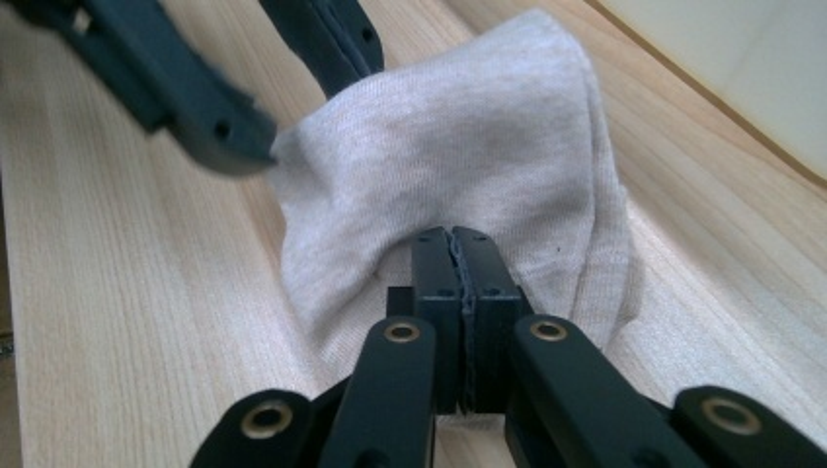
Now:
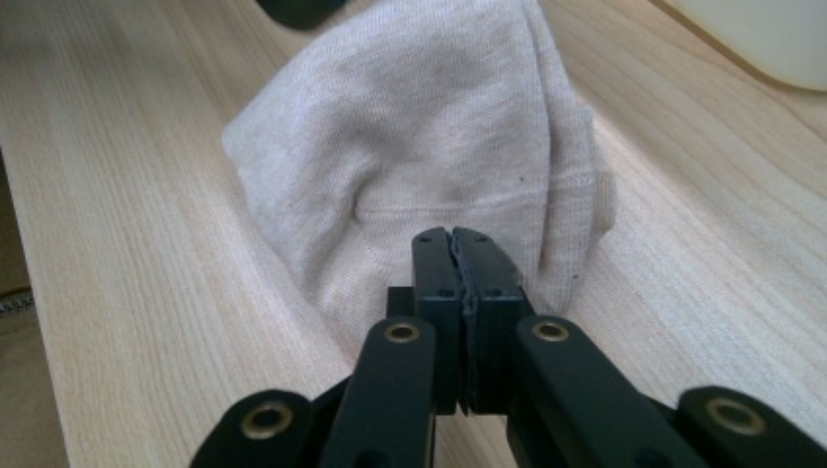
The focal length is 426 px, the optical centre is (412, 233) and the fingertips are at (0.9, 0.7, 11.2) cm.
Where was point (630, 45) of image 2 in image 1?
[669, 131]
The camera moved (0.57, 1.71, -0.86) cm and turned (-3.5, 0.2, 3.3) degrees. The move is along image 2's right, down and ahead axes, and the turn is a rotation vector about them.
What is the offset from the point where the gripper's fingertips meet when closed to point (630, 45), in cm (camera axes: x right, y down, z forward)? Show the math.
Same point in image 1: (669, 131)
Lens distortion: small
Without the rotation = (669, 131) rotated by (3.5, -0.2, -3.3) degrees = (664, 88)
Disparity in y = 88 - 45 = 43 px
Pixels from centre = 88 - 233 = -145 px
Depth = (focal length · move down - pixels from centre · move ahead) / disparity = (426 · 1.71 - (-145) · (-0.86)) / 43 = (728.46 - 124.7) / 43 = 603.76 / 43 = 14.0 cm
Right of the camera ≈ 7.3 cm
Down from the camera ≈ -6.3 cm
Offset = (right, down, depth) - fingertips = (7.3, -6.3, 14.0) - (0.9, 0.7, 11.2) = (6.4, -7.0, 2.8) cm
Between the fingers? no
